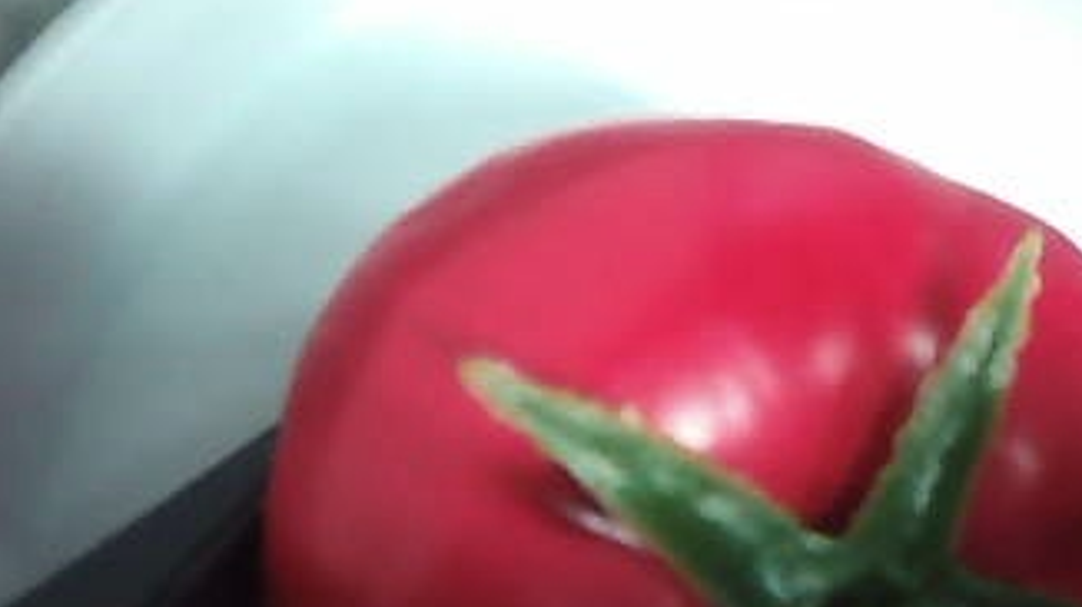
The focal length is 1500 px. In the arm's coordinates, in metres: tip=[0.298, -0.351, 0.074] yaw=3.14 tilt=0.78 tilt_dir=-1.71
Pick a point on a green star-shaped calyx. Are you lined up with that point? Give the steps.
Green star-shaped calyx: pixel (864, 605)
Where the gripper would land if lowered straight down: (763, 456)
Gap right in the image ≈ 0.003 m
Gap up in the image ≈ -0.014 m
Image right, in the arm's axes = (cos(yaw), sin(yaw)) = (cos(3.14), sin(3.14)) = (-1.000, 0.002)
Image up, in the arm's axes = (-sin(yaw), cos(yaw)) = (-0.002, -1.000)
Move = gap right · image right + gap up · image up = 0.003 · (-1.000, 0.002) + (-0.014) · (-0.002, -1.000) = (-0.003, 0.014) m
Target = tip + move = (0.298, -0.351) + (-0.003, 0.014) = (0.295, -0.337) m
Distance to move = √((-0.003)² + 0.014²) = 0.014 m
Lined up (within 0.02 m)? 0.014 < 0.02, so yes
